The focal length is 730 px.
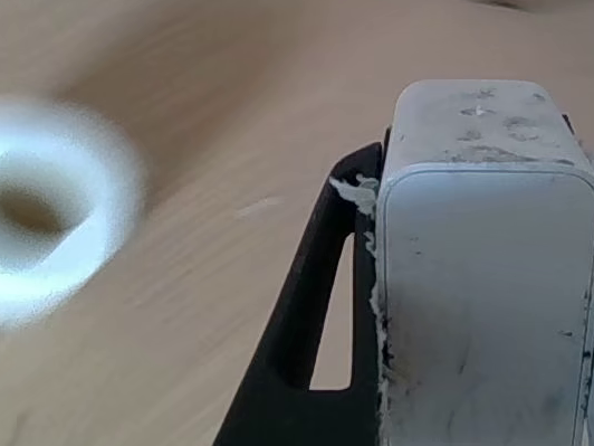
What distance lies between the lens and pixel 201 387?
42.9cm

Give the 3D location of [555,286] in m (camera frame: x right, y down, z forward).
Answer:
(0.037, 0.009, 0.101)

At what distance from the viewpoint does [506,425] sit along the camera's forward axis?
11.1 centimetres

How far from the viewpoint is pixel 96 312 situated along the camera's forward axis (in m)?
0.419

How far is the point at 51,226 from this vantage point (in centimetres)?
35.3

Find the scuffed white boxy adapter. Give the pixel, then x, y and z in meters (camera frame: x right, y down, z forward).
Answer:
[488, 331], at (0.028, 0.016, 0.106)

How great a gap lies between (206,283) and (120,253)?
0.051 meters

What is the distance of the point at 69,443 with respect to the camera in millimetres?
404

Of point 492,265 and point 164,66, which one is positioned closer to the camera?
point 492,265

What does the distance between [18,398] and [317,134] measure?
229 mm

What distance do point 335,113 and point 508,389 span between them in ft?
1.287

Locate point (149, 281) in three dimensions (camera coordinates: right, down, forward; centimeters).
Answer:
(-8.2, 3.3, 43.0)

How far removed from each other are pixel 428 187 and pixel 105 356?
0.348 metres

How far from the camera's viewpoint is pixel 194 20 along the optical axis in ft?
1.538

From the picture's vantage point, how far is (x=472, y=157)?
0.328ft

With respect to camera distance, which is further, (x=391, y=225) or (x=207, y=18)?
(x=207, y=18)

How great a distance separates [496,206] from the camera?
9.9cm

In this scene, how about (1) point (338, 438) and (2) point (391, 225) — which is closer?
(1) point (338, 438)
